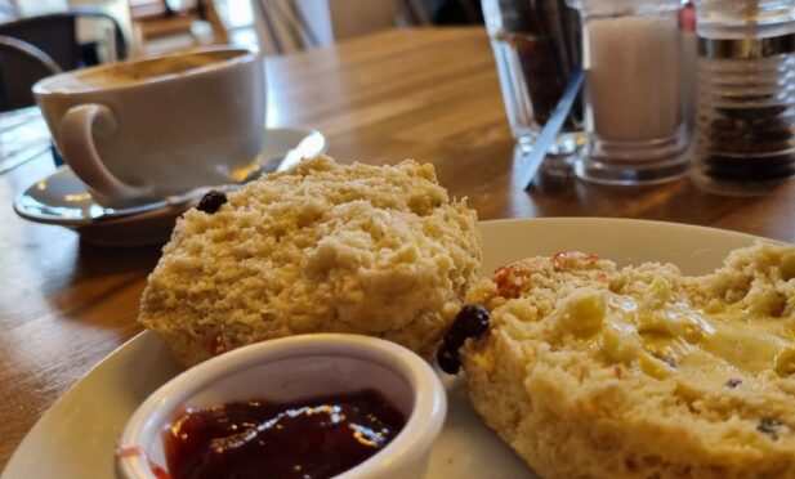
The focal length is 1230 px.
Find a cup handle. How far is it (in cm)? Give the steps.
Pixel: (89, 153)
Edges: (72, 107), (116, 198)
Apparent size = √((116 - 72)² + (198 - 107)²) = 101 px
Actual size ≈ 4.5 cm
Distance = focal length × actual size / apparent size = 1230 × 4.5 / 101 = 54.8 cm
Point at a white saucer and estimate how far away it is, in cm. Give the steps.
Pixel: (143, 218)
Edges: (19, 215), (324, 151)
Apparent size = √((324 - 19)² + (215 - 151)²) = 312 px
Actual size ≈ 14.6 cm
Distance = focal length × actual size / apparent size = 1230 × 14.6 / 312 = 57.6 cm
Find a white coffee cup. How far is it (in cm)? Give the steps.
Pixel: (157, 122)
Edges: (52, 133), (263, 110)
Apparent size = √((263 - 52)² + (133 - 110)²) = 212 px
Actual size ≈ 10.0 cm
Distance = focal length × actual size / apparent size = 1230 × 10.0 / 212 = 58.0 cm
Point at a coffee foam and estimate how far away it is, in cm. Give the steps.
Pixel: (135, 71)
Edges: (43, 89), (244, 53)
Apparent size = √((244 - 43)² + (89 - 53)²) = 204 px
Actual size ≈ 10.6 cm
Distance = focal length × actual size / apparent size = 1230 × 10.6 / 204 = 63.9 cm
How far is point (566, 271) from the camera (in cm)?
45.4
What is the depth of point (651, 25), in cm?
57.2
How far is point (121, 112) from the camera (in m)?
0.564
